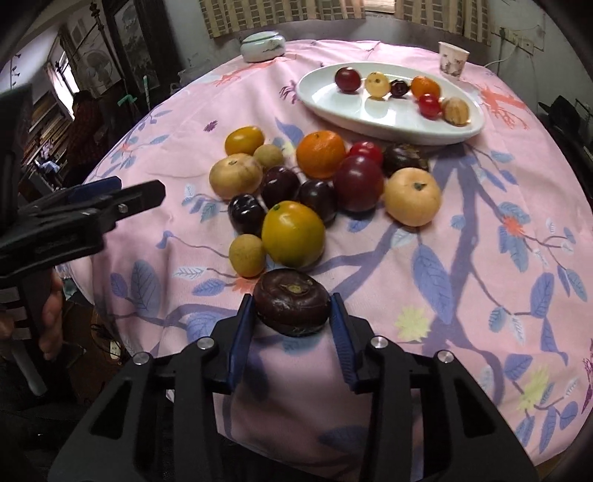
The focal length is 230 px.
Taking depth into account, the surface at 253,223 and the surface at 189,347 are 0.095m apart.
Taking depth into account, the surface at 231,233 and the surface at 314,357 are 0.115m apart.
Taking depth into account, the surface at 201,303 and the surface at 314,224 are 0.079m apart.
